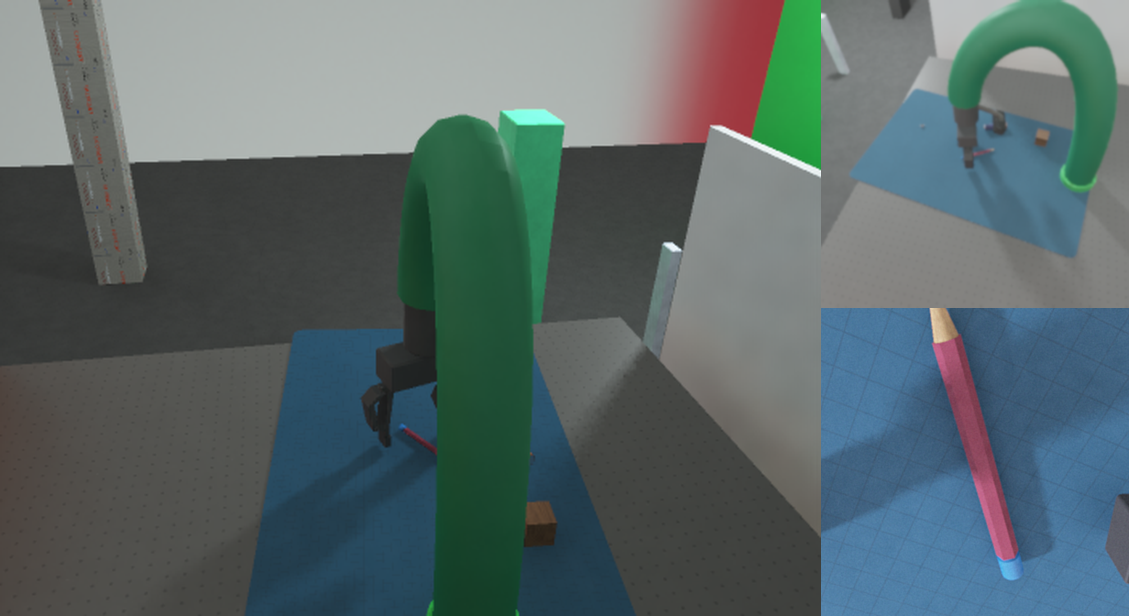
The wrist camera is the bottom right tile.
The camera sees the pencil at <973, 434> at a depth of 11 cm.
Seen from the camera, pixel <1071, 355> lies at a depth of 11 cm.
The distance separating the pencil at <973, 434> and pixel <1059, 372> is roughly 3 cm.
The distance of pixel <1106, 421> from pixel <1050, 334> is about 3 cm.
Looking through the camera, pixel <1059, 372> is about 11 cm away.
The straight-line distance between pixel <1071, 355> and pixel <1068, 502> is 5 cm.
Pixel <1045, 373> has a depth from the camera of 11 cm.
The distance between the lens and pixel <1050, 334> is 10 cm.
